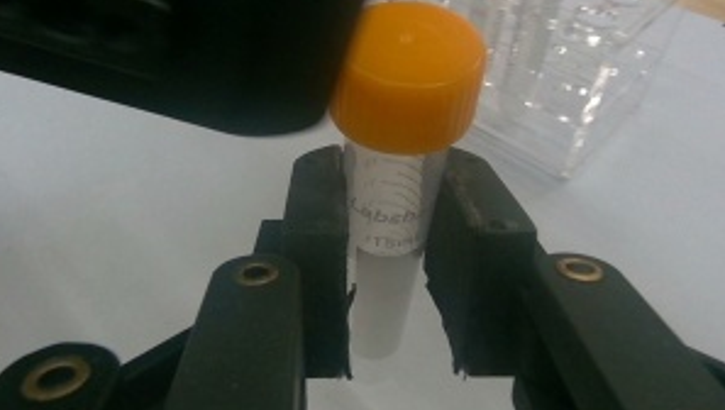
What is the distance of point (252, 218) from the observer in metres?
0.230

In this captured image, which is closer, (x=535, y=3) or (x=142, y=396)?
(x=142, y=396)

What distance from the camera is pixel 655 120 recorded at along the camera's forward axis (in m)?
0.277

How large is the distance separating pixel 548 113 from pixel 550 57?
0.027 meters

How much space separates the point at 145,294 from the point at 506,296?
0.540 ft

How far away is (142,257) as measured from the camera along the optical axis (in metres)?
0.215

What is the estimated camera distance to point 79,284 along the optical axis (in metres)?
0.206

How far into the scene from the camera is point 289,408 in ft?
0.166

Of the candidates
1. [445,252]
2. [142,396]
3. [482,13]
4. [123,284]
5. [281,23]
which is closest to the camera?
[281,23]

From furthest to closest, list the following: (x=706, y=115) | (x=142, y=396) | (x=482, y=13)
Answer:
(x=706, y=115) → (x=482, y=13) → (x=142, y=396)

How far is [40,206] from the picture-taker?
234 millimetres

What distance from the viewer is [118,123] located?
27.2 centimetres

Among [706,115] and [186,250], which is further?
[706,115]

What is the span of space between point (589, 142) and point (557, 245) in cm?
6.0

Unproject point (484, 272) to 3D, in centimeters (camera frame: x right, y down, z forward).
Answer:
(1.8, 1.0, 7.8)

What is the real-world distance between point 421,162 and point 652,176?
219 mm

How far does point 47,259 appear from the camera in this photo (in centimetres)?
21.4

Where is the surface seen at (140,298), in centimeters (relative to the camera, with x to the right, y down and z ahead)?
(-8.6, 3.6, 20.3)

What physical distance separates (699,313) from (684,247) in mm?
32

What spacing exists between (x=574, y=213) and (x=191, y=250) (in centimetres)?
16.5

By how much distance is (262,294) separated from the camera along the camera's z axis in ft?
0.220

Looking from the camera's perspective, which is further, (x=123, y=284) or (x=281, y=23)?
(x=123, y=284)

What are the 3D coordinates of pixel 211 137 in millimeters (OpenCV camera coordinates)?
(-76, -34, 265)
